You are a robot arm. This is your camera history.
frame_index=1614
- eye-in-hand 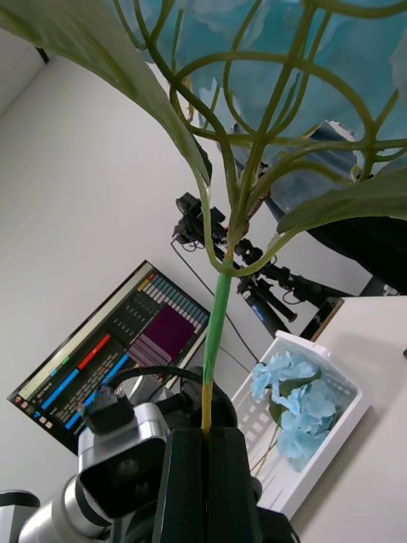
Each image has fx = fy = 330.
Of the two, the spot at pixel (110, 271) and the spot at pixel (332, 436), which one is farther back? spot at pixel (110, 271)
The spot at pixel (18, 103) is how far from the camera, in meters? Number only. 2.24
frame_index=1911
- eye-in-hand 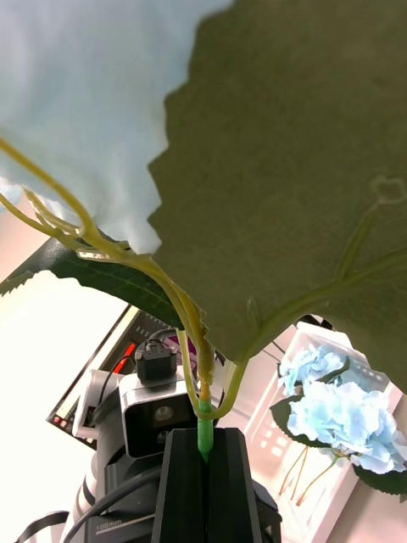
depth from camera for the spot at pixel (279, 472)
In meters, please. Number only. 0.72
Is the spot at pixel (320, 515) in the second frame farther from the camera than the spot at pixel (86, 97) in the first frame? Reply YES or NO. NO
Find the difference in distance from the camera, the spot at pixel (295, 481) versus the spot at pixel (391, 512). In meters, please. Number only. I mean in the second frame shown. 0.22
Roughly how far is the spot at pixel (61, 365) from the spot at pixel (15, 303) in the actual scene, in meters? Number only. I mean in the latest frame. 0.51
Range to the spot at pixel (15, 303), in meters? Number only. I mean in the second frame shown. 2.14
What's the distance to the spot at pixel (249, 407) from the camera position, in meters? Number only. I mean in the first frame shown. 0.75
